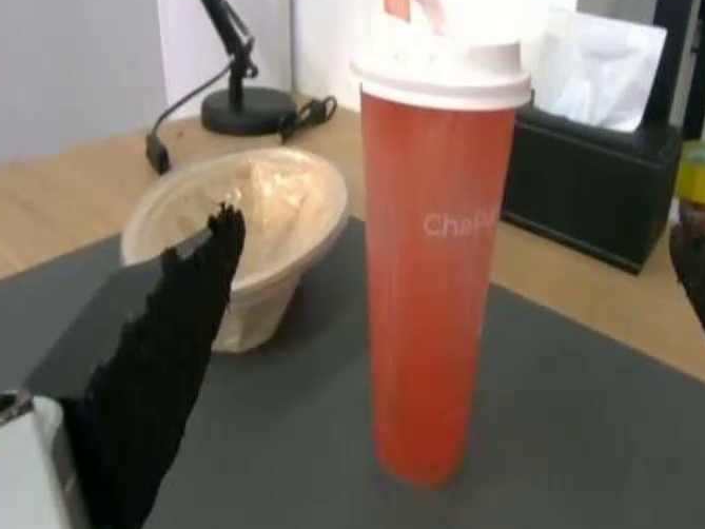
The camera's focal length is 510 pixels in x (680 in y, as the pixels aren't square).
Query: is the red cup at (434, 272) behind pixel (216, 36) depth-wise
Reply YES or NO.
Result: NO
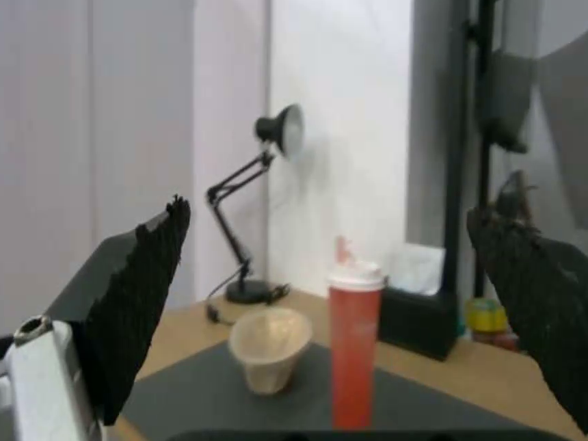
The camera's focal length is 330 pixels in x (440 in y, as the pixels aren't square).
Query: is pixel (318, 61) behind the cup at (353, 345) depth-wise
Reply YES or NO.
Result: YES
